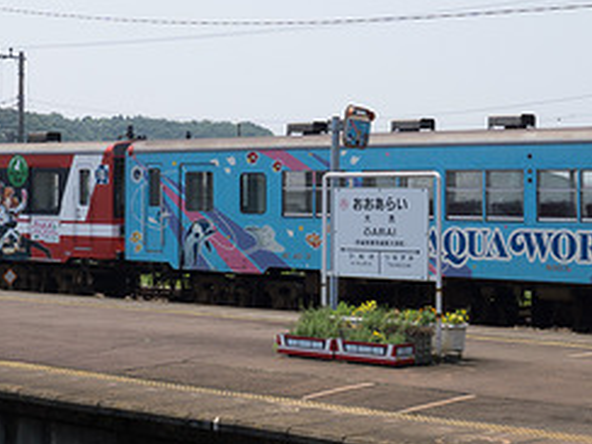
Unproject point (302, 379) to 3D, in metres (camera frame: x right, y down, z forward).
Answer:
(0.06, 1.80, 15.36)

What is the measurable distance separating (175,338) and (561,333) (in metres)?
6.75

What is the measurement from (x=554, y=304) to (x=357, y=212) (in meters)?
6.80

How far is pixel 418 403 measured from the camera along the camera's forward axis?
1363 centimetres

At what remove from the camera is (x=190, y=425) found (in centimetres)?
1231

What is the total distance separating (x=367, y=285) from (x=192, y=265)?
4.28 meters

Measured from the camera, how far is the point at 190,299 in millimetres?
29395

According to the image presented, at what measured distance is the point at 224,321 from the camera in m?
22.9

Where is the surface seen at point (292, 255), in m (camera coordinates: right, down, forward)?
(-0.08, 0.66, 26.30)

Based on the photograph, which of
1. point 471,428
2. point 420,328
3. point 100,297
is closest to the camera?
point 471,428

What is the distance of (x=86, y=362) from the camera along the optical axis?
54.8 ft

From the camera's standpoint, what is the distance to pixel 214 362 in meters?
16.8

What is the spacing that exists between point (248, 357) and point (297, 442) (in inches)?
231

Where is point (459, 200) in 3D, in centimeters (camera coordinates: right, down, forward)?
(298, -40, 2460)

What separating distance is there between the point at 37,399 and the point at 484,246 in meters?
12.3

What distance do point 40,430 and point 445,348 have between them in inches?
231

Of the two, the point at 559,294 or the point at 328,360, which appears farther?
the point at 559,294

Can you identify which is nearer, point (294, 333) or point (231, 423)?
point (231, 423)

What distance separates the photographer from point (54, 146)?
3148cm

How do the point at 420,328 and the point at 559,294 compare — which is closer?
the point at 420,328

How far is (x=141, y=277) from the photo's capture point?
32.1m

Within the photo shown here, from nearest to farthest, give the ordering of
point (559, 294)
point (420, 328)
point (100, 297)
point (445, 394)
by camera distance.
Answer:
point (445, 394) → point (420, 328) → point (559, 294) → point (100, 297)

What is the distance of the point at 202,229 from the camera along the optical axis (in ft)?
92.0
